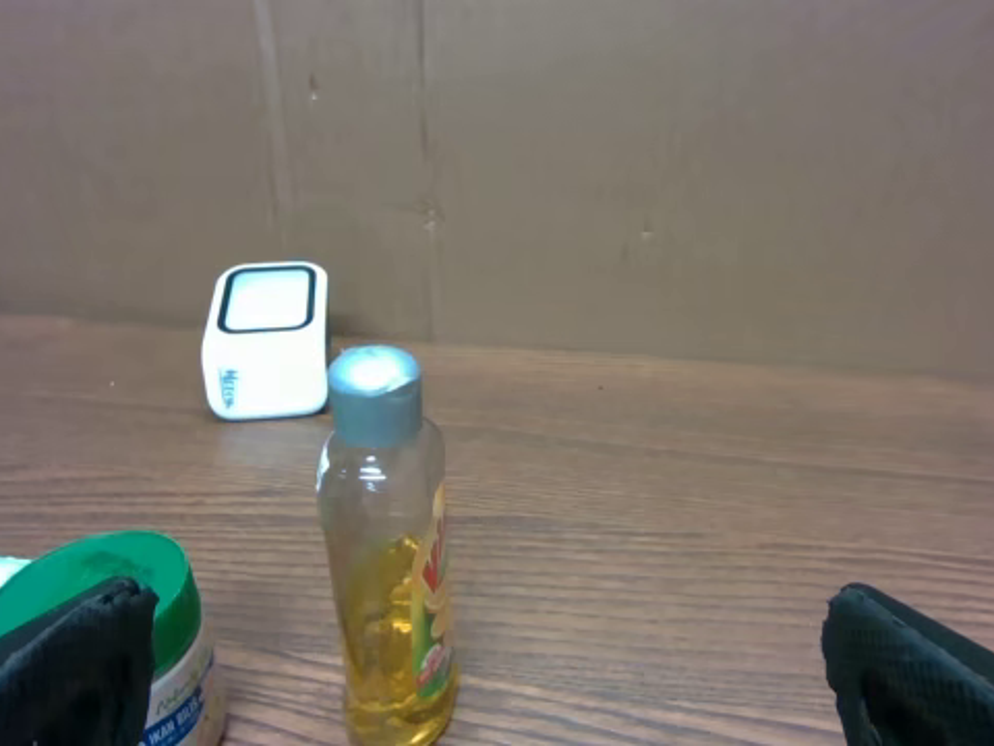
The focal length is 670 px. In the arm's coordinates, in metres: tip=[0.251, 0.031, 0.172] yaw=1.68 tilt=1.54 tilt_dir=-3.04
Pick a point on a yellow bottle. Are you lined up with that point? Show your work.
Yellow bottle: at (379, 465)
Going straight down, the gripper lands: below the picture
Offset right in the picture ~ -0.042 m
Offset up in the picture ~ 0.118 m
Picture right, in the arm's axes = (cos(yaw), sin(yaw)) = (cos(1.68), sin(1.68)) = (-0.109, 0.994)
Picture up, in the arm's axes = (-sin(yaw), cos(yaw)) = (-0.994, -0.109)
Move = offset right * picture right + offset up * picture up = -0.042 * (-0.109, 0.994) + 0.118 * (-0.994, -0.109) = (-0.113, -0.055) m
Goal = tip + move = (0.251, 0.031) + (-0.113, -0.055) = (0.138, -0.024) m
Distance to move = sqrt((-0.113)**2 + (-0.055)**2) = 0.126 m
Lined up (within 0.02 m)? 0.126 >= 0.02, so no
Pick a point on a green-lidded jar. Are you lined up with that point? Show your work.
Green-lidded jar: at (141, 556)
Going straight down, the gripper lands: below the picture
Offset right in the picture ~ -0.137 m
Offset up in the picture ~ 0.126 m
Picture right, in the arm's axes = (cos(yaw), sin(yaw)) = (cos(1.68), sin(1.68)) = (-0.109, 0.994)
Picture up, in the arm's axes = (-sin(yaw), cos(yaw)) = (-0.994, -0.109)
Move = offset right * picture right + offset up * picture up = -0.137 * (-0.109, 0.994) + 0.126 * (-0.994, -0.109) = (-0.110, -0.150) m
Goal = tip + move = (0.251, 0.031) + (-0.110, -0.150) = (0.141, -0.119) m
Distance to move = sqrt((-0.110)**2 + (-0.150)**2) = 0.186 m
Lined up (within 0.02 m)? 0.186 >= 0.02, so no
